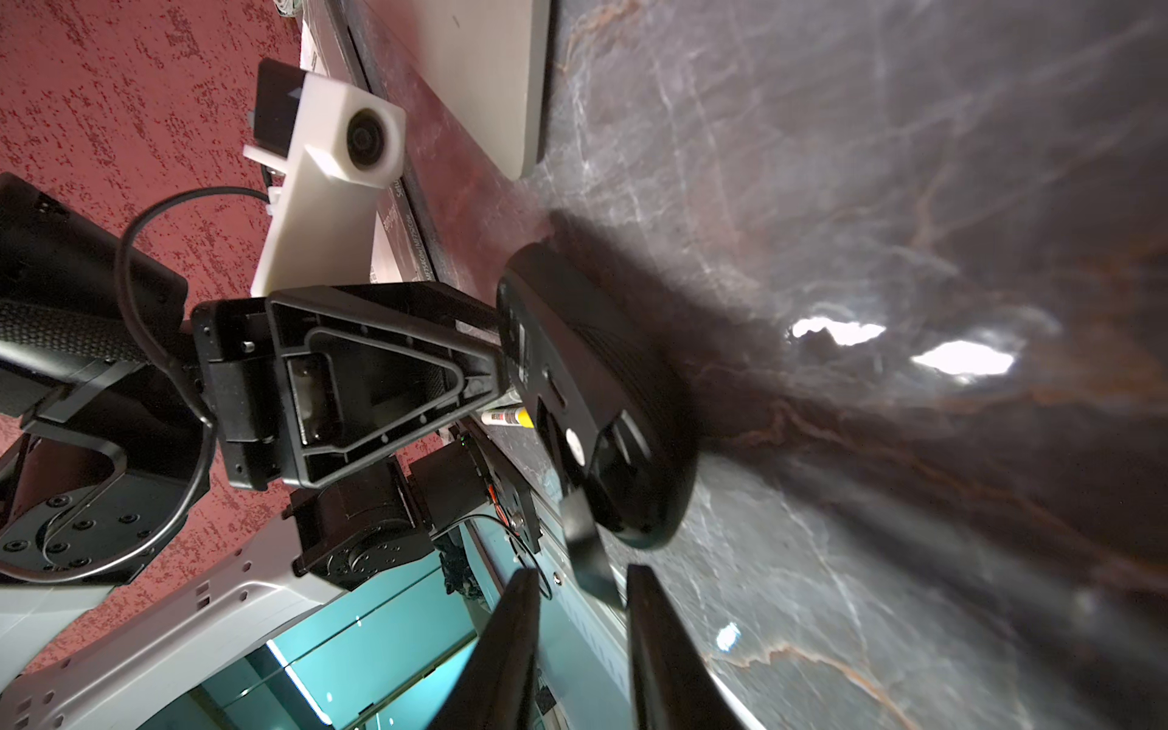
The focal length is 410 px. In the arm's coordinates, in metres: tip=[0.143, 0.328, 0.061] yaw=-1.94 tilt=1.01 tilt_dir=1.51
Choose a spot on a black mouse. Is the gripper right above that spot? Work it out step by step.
Black mouse: at (600, 390)
Going straight down, the gripper lands at: (661, 529)
Error right in the image ≈ -0.022 m
Error up in the image ≈ 0.030 m
Image right, in the arm's axes = (cos(yaw), sin(yaw)) = (cos(-1.94), sin(-1.94)) = (-0.361, -0.933)
Image up, in the arm's axes = (-sin(yaw), cos(yaw)) = (0.933, -0.361)
Move = error right * image right + error up * image up = -0.022 * (-0.361, -0.933) + 0.030 * (0.933, -0.361) = (0.036, 0.010) m
Target = tip + move = (0.143, 0.328) + (0.036, 0.010) = (0.179, 0.338) m
Length of the move = sqrt(0.036^2 + 0.010^2) = 0.037 m
Lined up (within 0.02 m)? 0.037 >= 0.02, so no
